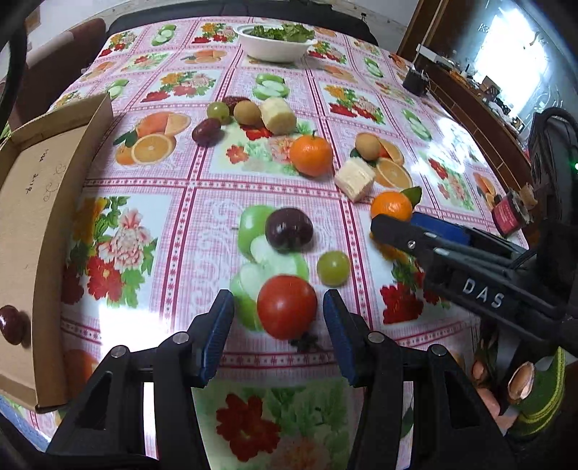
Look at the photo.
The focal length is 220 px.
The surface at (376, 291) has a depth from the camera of 14.3 cm.
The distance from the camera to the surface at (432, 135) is 28.5 cm.
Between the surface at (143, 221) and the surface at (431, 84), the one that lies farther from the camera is the surface at (431, 84).
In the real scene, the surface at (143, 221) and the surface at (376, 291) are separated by 17.3 cm, point to point.
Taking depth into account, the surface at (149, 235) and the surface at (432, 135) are 42.0 cm apart.
